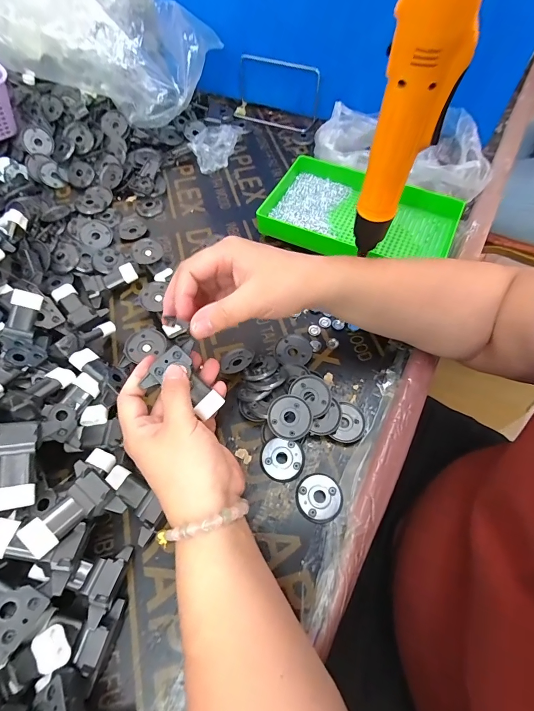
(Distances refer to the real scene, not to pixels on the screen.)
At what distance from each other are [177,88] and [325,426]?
0.573 meters

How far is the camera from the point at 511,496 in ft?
0.826

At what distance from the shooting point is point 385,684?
13.66 inches

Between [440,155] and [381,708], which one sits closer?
[381,708]

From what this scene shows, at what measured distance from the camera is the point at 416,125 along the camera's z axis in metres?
0.233

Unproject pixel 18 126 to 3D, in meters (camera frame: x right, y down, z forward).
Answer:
(-0.384, -0.353, 0.539)

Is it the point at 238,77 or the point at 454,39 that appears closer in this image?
the point at 454,39

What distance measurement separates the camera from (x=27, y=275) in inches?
16.47

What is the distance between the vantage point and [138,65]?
527 mm

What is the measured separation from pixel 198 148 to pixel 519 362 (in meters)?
0.554

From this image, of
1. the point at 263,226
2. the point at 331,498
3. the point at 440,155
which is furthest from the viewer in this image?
the point at 440,155

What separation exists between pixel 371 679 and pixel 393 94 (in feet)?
1.663

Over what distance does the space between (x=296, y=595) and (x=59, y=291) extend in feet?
1.351

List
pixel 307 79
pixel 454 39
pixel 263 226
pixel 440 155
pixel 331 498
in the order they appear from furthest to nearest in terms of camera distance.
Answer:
pixel 307 79
pixel 440 155
pixel 263 226
pixel 331 498
pixel 454 39

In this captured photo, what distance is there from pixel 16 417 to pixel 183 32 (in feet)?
1.970

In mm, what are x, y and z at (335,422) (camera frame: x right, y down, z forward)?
(69, 67, 351)

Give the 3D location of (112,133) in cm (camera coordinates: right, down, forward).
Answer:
(-25.2, -36.3, 57.1)

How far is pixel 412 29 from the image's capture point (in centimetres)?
18.6

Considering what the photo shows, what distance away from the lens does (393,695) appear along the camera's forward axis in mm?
343

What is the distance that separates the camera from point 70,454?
0.339 m

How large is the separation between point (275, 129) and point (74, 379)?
1.826 feet

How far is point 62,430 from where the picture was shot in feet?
1.064
